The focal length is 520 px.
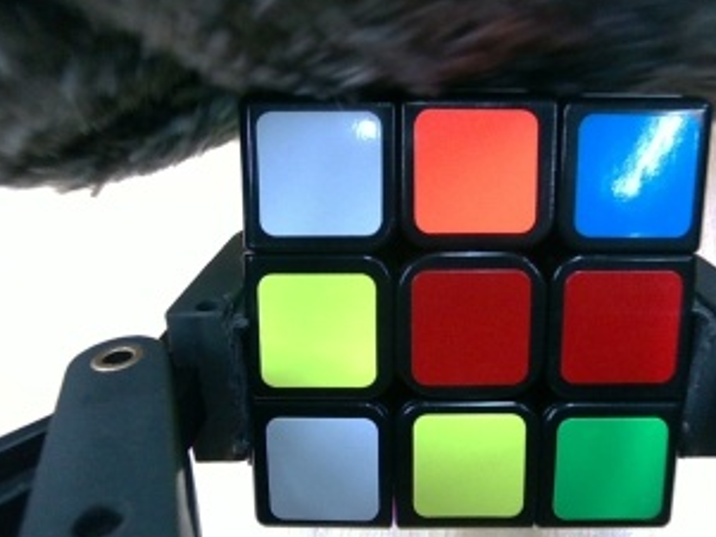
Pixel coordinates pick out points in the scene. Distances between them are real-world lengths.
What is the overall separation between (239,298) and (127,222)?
0.196m

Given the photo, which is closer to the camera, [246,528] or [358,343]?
[358,343]

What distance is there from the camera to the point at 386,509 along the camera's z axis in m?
0.080

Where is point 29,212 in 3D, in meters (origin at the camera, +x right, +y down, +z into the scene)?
(-0.165, -0.028, 0.278)

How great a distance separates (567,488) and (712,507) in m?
0.092

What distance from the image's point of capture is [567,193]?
0.226ft

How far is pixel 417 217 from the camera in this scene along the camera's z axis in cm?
7.2

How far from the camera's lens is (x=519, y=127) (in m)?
0.068

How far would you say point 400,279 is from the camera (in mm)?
74

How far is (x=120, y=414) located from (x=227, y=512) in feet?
0.399

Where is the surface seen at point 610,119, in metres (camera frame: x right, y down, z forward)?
(0.034, -0.020, 0.066)

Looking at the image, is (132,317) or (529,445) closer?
(529,445)

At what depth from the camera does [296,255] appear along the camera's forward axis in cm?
7.5

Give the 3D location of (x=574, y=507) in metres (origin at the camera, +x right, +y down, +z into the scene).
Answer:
(0.033, 0.036, 0.075)

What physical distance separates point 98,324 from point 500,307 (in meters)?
0.201

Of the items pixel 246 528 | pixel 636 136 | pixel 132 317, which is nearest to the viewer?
pixel 636 136

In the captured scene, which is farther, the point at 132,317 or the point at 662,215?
the point at 132,317

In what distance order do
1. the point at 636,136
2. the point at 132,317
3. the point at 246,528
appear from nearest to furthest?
the point at 636,136 → the point at 246,528 → the point at 132,317

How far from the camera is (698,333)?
0.071 meters

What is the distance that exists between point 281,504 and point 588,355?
5.2cm

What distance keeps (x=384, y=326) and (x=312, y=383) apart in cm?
1.4

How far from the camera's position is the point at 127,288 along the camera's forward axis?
23.2cm

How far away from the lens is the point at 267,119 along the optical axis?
72 millimetres
